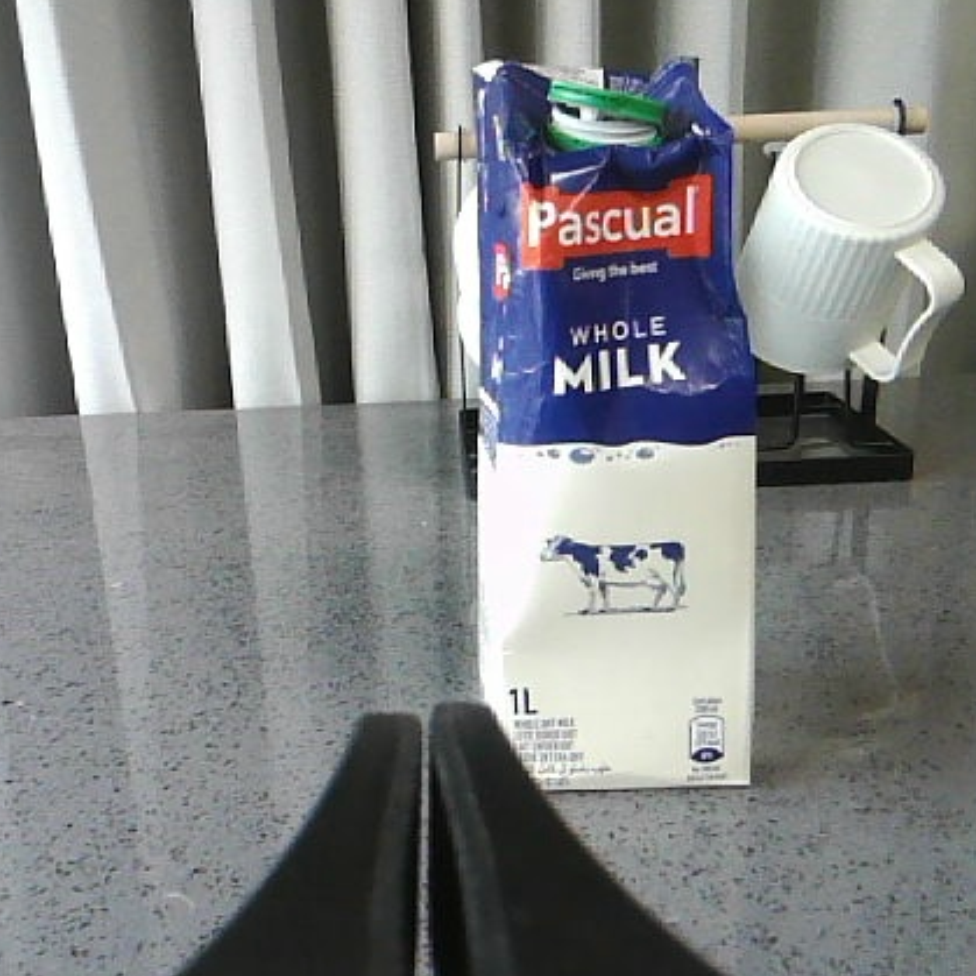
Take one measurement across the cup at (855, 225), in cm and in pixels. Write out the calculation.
True span ≈ 11.6 cm
Opposite edges: (843, 370), (864, 126)
Span in pixels = √((864 − 843)² + (370 − 126)²) = 245 px
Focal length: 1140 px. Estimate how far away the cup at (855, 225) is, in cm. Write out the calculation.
Depth = focal length × true span ÷ span in pixels = 1140 × 11.6 ÷ 245 = 54.0 cm
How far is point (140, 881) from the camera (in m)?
0.306
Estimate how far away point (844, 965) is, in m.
0.267
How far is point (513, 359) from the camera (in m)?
0.288
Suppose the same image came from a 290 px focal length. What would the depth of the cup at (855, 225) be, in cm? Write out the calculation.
Depth = focal length × true span ÷ span in pixels = 290 × 11.6 ÷ 245 = 13.7 cm
